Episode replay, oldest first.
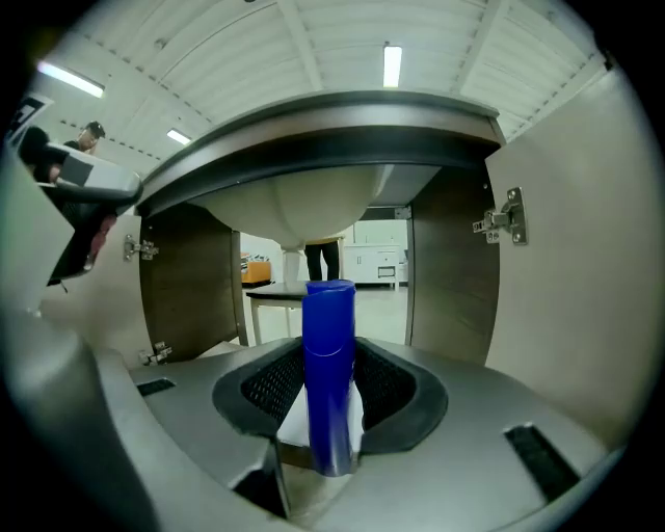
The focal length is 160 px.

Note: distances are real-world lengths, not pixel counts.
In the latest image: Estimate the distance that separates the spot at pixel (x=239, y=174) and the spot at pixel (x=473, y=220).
The distance is about 375 mm.
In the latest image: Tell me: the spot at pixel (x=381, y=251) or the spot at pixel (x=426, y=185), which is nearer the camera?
The spot at pixel (x=426, y=185).
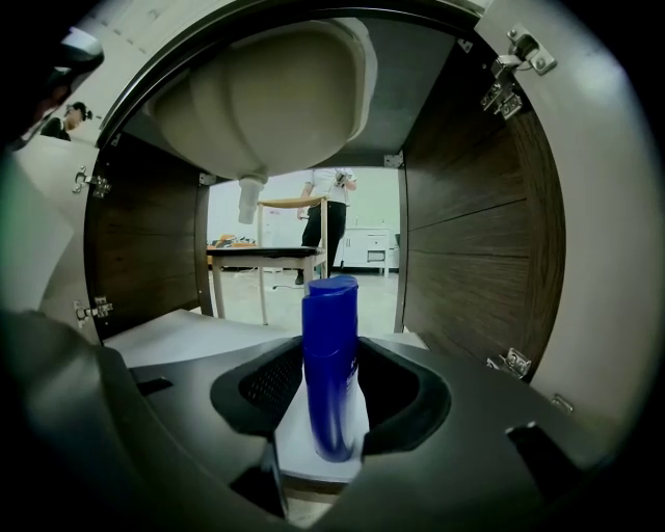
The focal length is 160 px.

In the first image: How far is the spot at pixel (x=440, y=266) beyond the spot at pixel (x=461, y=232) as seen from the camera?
The gap is 95 mm.
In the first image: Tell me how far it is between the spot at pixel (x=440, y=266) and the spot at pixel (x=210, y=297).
Close to 742 mm.
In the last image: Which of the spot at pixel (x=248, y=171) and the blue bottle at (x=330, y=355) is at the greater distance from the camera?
The spot at pixel (x=248, y=171), by depth.
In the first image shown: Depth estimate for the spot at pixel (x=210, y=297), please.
Close to 490 mm.
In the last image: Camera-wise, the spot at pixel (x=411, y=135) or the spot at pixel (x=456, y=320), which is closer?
The spot at pixel (x=456, y=320) is closer.
